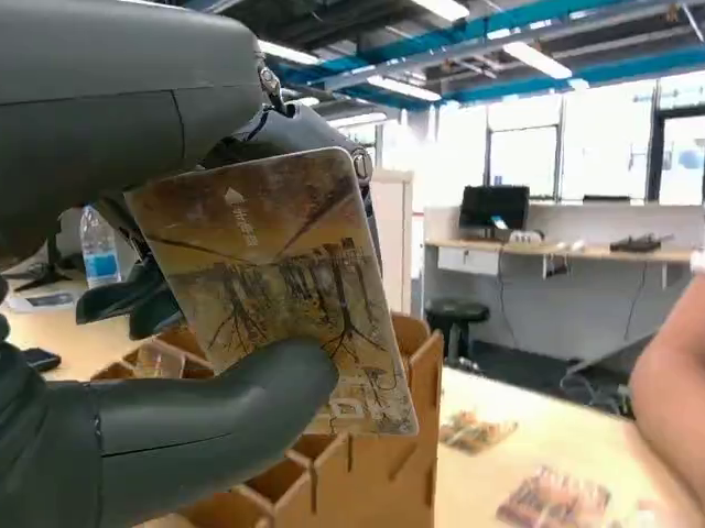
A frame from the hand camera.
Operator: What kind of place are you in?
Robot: An office or lab workspace
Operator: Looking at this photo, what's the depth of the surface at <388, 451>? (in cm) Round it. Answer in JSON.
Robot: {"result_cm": 24}
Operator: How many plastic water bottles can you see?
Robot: One
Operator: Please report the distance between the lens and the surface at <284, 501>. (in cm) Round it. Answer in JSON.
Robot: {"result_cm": 19}
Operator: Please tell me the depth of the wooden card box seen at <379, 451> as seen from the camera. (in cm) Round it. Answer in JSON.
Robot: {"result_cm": 23}
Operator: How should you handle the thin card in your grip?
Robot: Hold it gently but firmly by its flat faces so that it doesn't bend or slip.
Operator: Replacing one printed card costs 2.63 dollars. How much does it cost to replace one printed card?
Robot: Replacing one printed card costs 2.63 dollars.
